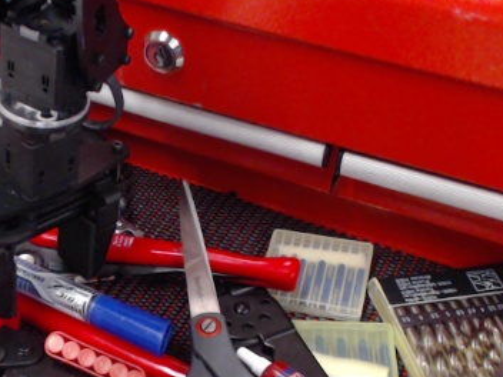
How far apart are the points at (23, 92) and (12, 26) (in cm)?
2.7
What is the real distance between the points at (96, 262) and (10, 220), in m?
0.06
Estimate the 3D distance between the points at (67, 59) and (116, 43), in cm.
2.5
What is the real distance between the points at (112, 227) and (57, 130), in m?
0.09
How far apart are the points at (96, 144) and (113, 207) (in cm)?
3.1
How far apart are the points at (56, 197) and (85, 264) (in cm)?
6.6
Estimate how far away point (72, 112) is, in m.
0.35
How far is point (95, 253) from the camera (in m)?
0.43
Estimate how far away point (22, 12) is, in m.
0.33
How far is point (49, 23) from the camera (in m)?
0.33
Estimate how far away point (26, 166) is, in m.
0.36
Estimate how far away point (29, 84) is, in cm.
34.2
